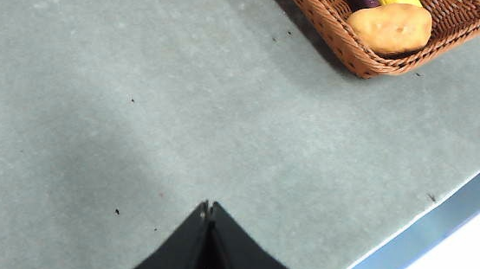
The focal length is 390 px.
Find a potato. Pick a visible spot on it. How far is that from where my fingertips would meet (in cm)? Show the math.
Where the fingertips would meet: pixel (208, 214), depth ≈ 13.3 cm
Potato: pixel (392, 28), depth ≈ 40.8 cm
Ahead = object depth − fingertip depth = 40.8 − 13.3 = 27.5 cm
Right of the fingertips ≈ 18.9 cm
Down from the fingertips ≈ -13.7 cm
Total distance = √(ahead² + right² + down²) = √(27.5² + 18.9² + (-13.7)²) = 36.1 cm
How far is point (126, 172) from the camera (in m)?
0.378
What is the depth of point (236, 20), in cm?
48.4
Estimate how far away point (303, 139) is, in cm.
41.8
